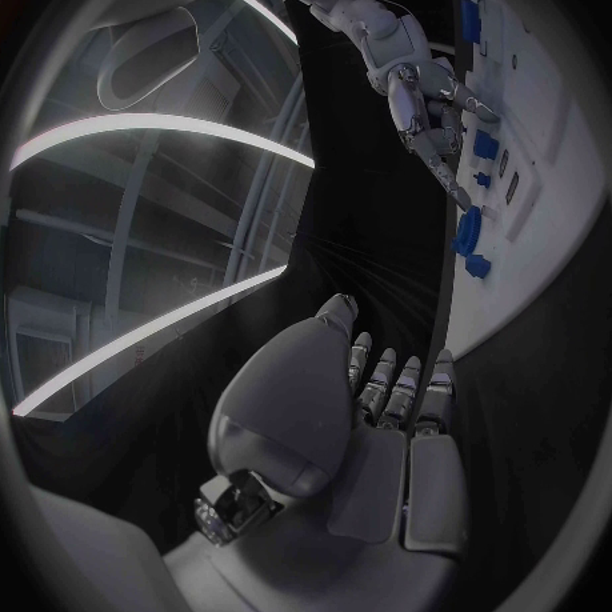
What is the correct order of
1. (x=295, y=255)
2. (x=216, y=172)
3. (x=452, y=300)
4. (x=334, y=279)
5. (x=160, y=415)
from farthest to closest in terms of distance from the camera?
(x=216, y=172) → (x=295, y=255) → (x=334, y=279) → (x=160, y=415) → (x=452, y=300)

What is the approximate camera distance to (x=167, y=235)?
5.322ft

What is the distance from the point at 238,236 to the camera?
228.1 centimetres

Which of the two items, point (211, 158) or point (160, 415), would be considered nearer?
point (160, 415)

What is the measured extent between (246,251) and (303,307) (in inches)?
63.75

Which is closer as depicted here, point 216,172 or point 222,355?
point 222,355

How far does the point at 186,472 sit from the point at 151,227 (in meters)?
1.922

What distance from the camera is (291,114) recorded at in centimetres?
210.5

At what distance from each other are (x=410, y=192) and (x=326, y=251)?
679mm

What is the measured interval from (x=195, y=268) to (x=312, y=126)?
1857 millimetres

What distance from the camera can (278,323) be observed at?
42.99 inches

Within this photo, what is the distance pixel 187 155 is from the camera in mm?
1495

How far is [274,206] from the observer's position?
2.657m

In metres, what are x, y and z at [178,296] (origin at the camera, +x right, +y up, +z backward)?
(-1.595, 0.091, -1.968)

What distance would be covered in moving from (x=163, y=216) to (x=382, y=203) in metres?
2.085

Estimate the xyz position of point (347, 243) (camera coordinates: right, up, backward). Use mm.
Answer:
(295, 360, -1266)

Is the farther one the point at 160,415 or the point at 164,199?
the point at 164,199

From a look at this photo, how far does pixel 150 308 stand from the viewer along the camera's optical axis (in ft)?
5.562

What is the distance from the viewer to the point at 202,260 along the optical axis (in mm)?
2096

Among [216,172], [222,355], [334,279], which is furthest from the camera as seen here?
[216,172]

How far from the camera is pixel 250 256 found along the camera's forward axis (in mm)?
2474

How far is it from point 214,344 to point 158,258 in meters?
1.513

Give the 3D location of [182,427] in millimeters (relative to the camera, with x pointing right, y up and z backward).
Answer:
(-448, -349, -519)
